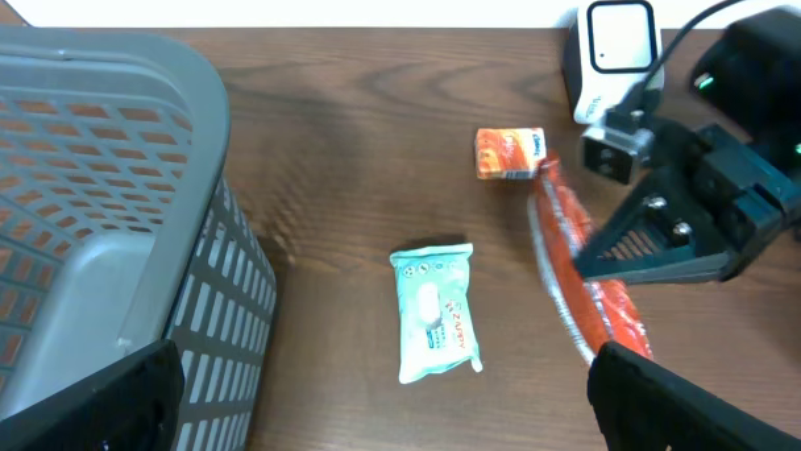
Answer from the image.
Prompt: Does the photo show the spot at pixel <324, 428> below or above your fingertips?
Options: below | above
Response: below

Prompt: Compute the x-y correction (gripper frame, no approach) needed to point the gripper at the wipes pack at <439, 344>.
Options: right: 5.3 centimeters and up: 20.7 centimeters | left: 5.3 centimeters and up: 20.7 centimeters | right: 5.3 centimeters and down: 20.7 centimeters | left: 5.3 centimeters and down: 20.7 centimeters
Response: right: 5.3 centimeters and down: 20.7 centimeters

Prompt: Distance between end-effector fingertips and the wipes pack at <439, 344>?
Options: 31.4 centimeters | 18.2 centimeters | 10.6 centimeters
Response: 31.4 centimeters

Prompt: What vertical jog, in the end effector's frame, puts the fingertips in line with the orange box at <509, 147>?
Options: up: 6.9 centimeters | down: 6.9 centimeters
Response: down: 6.9 centimeters

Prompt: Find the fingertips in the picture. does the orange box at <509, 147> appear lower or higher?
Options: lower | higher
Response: higher

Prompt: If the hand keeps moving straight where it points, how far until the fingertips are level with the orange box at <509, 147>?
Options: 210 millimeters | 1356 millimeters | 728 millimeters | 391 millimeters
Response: 391 millimeters

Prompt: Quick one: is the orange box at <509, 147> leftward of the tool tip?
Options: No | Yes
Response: No

